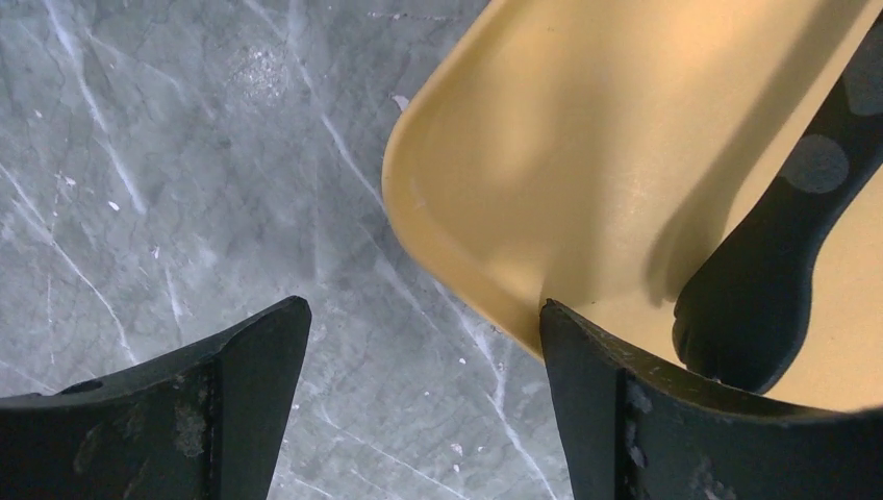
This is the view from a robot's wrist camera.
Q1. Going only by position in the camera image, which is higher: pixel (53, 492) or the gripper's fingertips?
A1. the gripper's fingertips

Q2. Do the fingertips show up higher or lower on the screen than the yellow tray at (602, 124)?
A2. lower

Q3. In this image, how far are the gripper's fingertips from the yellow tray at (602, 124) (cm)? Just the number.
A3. 7.8

